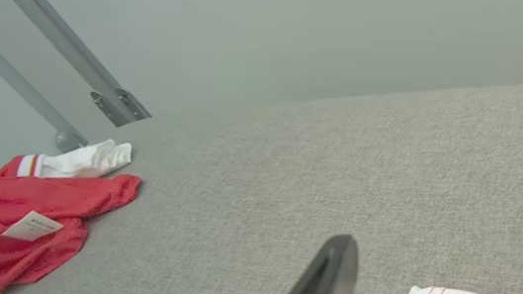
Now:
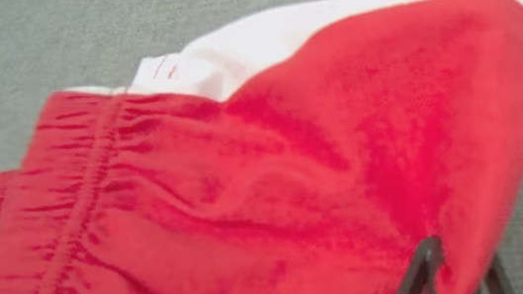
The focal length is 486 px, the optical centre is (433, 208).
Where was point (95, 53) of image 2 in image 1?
[447, 264]
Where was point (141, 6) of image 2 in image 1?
[488, 233]
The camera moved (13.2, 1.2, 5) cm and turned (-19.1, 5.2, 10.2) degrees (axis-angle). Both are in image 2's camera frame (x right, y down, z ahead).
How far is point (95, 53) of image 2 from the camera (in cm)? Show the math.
Same point in image 1: (447, 264)
Lens distortion: too large to triangulate
Estimated depth ≈ 21.4 cm
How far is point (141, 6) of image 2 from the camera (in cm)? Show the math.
Same point in image 1: (488, 233)
Lens distortion: small
With the camera's turn undone = (488, 233) rotated by (19.1, -5.2, -10.2) degrees = (434, 62)
Parallax in x = 434 - 141 = 293 px
Pixels from centre = 434 - 433 = 1 px
Depth = (focal length × move right - pixels from centre × move ahead) / parallax = (486 × 13.2 - 1 × 5) / 293 = (6415.2 - 5) / 293 = 6410.2 / 293 = 21.9 cm
